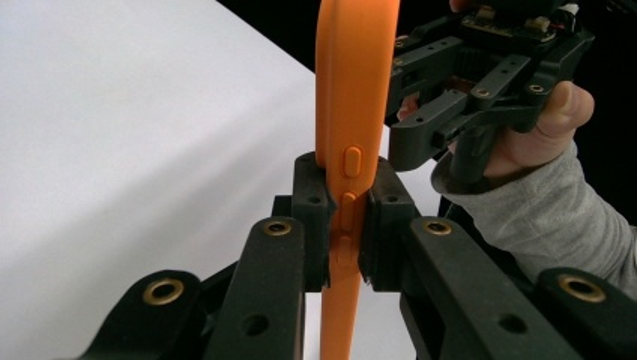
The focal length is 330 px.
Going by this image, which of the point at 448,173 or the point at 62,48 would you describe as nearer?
the point at 448,173

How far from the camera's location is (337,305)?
0.335ft

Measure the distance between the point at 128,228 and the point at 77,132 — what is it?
96 millimetres

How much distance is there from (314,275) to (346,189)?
22 mm

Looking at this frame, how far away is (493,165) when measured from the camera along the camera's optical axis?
241 millimetres

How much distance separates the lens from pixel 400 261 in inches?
2.76

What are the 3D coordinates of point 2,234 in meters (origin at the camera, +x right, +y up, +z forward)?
(-0.183, -0.032, 0.188)

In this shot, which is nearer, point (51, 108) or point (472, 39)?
point (472, 39)

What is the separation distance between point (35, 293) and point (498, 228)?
0.330 m

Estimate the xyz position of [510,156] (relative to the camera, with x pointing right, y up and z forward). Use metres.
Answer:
(0.133, 0.016, 0.225)

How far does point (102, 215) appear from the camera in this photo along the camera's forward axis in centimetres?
22.3

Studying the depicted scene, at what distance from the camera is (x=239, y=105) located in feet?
1.251

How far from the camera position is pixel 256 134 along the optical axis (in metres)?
0.362

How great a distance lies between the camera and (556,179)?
0.794 ft

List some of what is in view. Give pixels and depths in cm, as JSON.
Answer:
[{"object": "orange phone case", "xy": [353, 90], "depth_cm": 6.1}]

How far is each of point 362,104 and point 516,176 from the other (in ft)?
0.755

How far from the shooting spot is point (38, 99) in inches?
10.05

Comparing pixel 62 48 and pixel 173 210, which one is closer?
pixel 173 210
